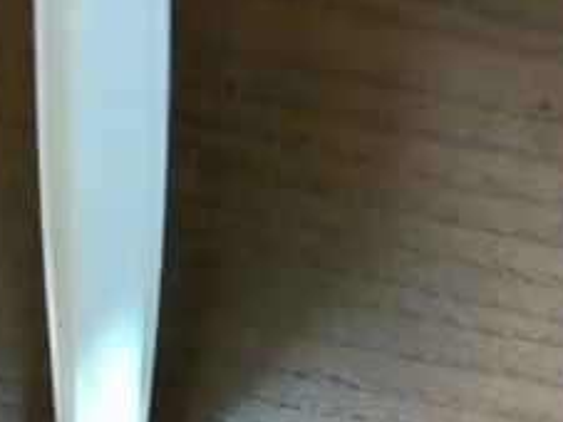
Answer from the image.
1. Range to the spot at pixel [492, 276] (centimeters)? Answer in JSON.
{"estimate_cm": 8.6}
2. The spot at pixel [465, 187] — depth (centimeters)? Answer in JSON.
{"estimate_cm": 8.0}
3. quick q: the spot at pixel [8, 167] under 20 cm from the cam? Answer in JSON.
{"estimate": true}
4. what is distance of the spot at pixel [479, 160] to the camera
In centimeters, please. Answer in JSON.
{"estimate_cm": 7.9}
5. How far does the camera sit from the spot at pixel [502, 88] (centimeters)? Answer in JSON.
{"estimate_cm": 7.6}
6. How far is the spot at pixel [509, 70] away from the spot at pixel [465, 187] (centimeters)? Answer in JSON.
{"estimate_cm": 1.1}
